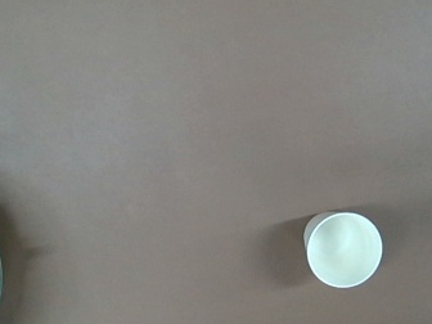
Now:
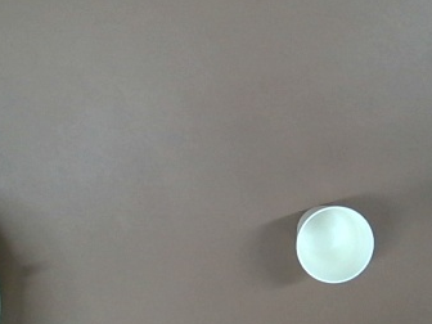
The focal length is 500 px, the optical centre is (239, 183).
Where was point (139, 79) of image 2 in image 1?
[162, 71]
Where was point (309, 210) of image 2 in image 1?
[318, 214]
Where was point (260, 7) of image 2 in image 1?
[287, 12]
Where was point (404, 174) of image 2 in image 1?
[412, 187]
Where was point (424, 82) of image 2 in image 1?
out of view
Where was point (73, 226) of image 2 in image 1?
[83, 213]
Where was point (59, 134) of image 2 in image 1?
[77, 119]
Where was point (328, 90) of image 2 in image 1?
[346, 99]
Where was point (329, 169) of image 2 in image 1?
[341, 176]
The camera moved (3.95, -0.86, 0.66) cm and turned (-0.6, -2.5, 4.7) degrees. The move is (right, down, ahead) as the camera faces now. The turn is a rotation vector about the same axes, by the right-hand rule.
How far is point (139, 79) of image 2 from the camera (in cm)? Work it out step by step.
In image 1: (162, 71)
Lens distortion: small
Corrected for the turn = (162, 71) rotated by (0.6, 2.5, -4.7) degrees = (175, 72)
Shift in x = 175 - 139 = 36 px
Pixels from centre = 175 - 239 = -64 px
Depth = (focal length * move right - pixels from centre * move ahead) / shift = (500 * 3.95 - (-64) * 0.66) / 36 = (1975 - (-42.24)) / 36 = 2017.24 / 36 = 56.0 cm
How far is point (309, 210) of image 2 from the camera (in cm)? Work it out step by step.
In image 1: (318, 214)
Lens distortion: small
Corrected for the turn = (318, 214) rotated by (0.6, 2.5, -4.7) degrees = (343, 201)
Shift in x = 343 - 309 = 34 px
Pixels from centre = 343 - 239 = 104 px
Depth = (focal length * move right - pixels from centre * move ahead) / shift = (500 * 3.95 - 104 * 0.66) / 34 = (1975 - 68.64) / 34 = 1906.36 / 34 = 56.1 cm
